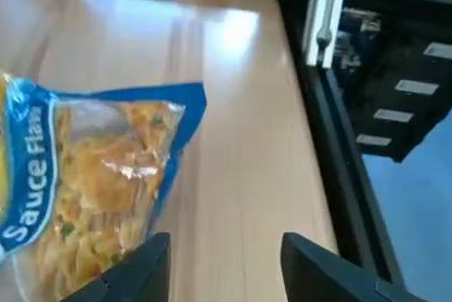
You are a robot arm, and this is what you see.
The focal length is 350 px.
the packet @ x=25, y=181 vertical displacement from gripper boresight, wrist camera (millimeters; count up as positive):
+13
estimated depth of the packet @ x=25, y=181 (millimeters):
129
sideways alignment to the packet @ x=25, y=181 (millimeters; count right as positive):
-71
